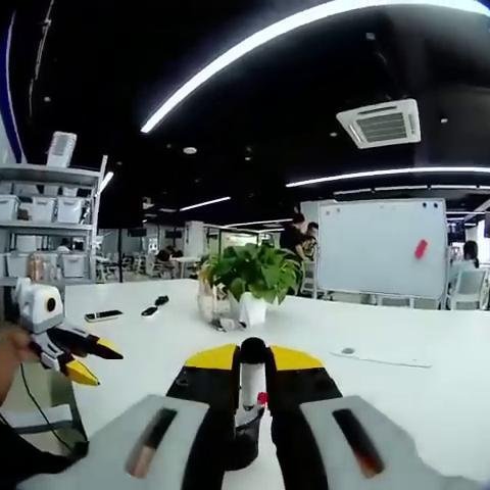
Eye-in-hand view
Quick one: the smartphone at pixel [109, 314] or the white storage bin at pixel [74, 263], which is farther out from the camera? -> The white storage bin
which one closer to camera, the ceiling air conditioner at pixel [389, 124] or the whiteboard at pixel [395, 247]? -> The whiteboard
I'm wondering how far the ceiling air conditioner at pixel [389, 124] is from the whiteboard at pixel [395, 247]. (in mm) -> 1726 millimetres
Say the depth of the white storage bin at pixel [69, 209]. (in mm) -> 1612 millimetres
